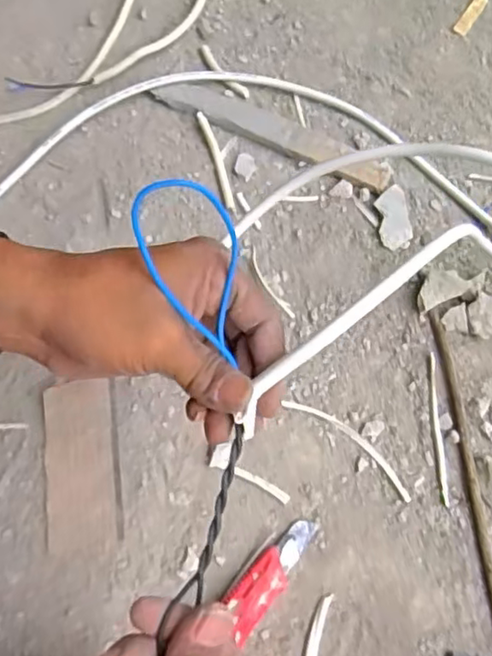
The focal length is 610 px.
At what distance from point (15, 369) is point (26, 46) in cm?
35.3

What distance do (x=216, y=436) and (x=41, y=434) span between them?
287 mm

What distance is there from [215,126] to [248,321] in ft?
1.186

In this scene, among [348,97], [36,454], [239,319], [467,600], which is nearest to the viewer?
[239,319]

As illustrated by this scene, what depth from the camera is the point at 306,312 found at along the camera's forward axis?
557 mm

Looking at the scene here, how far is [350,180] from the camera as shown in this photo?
581 millimetres

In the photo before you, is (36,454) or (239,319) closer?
(239,319)

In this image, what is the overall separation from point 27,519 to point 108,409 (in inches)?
4.21

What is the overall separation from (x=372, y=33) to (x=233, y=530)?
1.705ft

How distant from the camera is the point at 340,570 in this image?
1.654 feet

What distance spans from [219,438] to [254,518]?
0.233 meters

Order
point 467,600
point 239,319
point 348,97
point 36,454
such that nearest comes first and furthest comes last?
point 239,319 → point 467,600 → point 36,454 → point 348,97

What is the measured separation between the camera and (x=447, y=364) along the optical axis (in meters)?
0.531

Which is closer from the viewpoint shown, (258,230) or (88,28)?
(258,230)

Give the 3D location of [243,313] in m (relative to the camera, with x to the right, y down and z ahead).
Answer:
(0.000, -0.009, 0.319)

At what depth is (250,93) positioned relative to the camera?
0.627 meters

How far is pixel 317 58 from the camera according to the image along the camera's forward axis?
2.080ft

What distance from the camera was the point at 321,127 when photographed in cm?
59.7

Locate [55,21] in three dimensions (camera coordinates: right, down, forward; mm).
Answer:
(-206, -337, 677)

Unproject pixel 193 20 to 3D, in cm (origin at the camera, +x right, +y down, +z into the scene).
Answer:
(-5.6, -33.4, 65.0)

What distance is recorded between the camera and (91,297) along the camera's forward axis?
28.9cm

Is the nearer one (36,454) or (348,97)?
(36,454)

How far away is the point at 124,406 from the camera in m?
0.564
